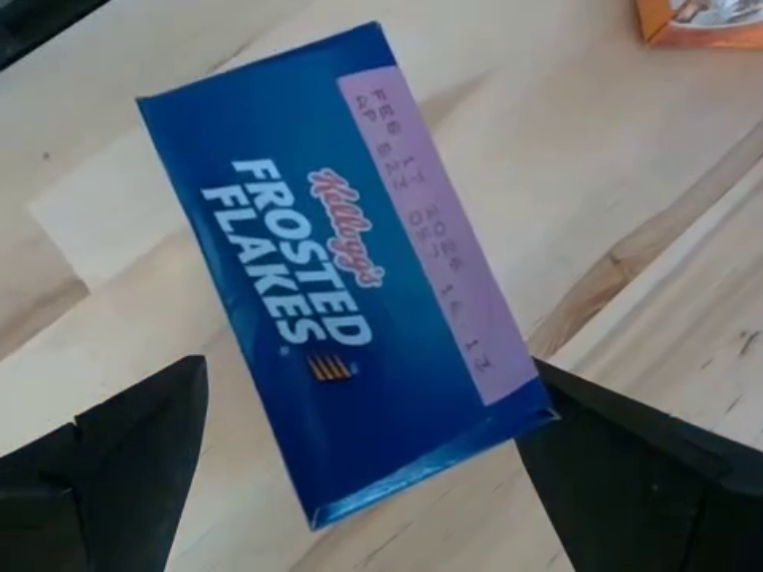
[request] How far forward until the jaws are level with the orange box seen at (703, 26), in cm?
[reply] Still 14.5 centimetres.
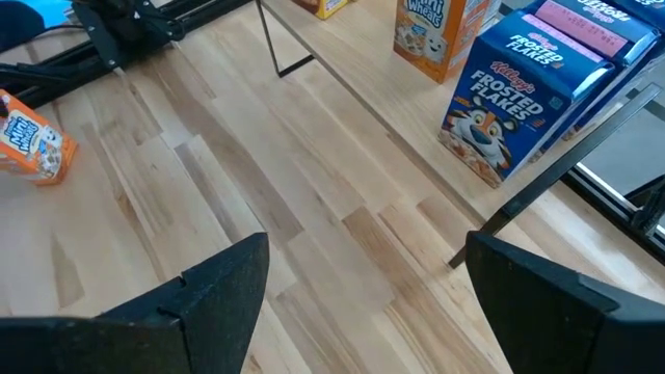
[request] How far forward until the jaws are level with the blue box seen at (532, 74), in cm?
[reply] Still 11.8 centimetres.
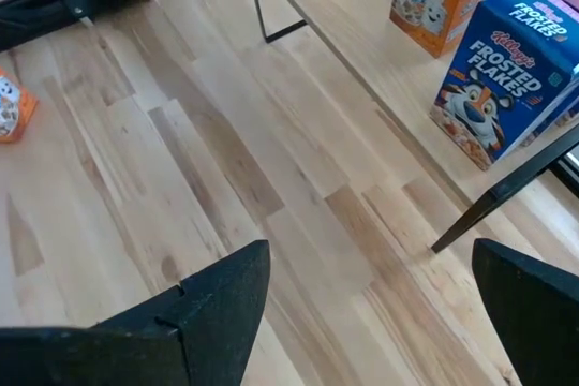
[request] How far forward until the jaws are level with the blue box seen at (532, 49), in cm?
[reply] Still 11.9 centimetres.
